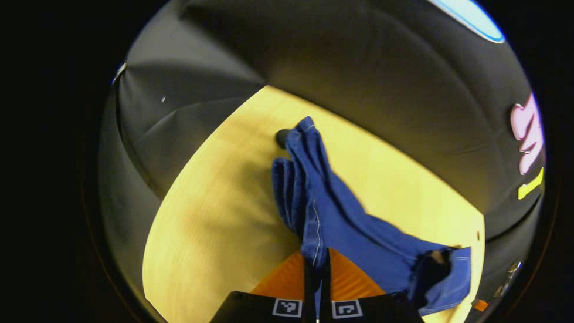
Nearer to camera: the spot at pixel column 291, row 272, or the spot at pixel column 343, row 298? Reply in plain English. Answer: Going with the spot at pixel column 343, row 298.
is the camera less than 7.7cm away from the spot at pixel column 342, row 266
(Y/N) Answer: N
Report the depth value at the spot at pixel column 296, row 275. (in centimeters) Reply in plain English. Answer: Around 9.1cm.
Find the distance between the spot at pixel column 298, row 268 and the camera. (in centimeters) Reply in plain English. Answer: That's 9.9cm.
What is the distance between the camera and the spot at pixel column 295, row 296 in centimeters? Reply in plain English. Answer: 6.8cm, roughly.
Depth estimate for the spot at pixel column 293, row 285, please. (in centimeters) Reply in plain English. Answer: The camera is 7.9cm from the spot at pixel column 293, row 285.
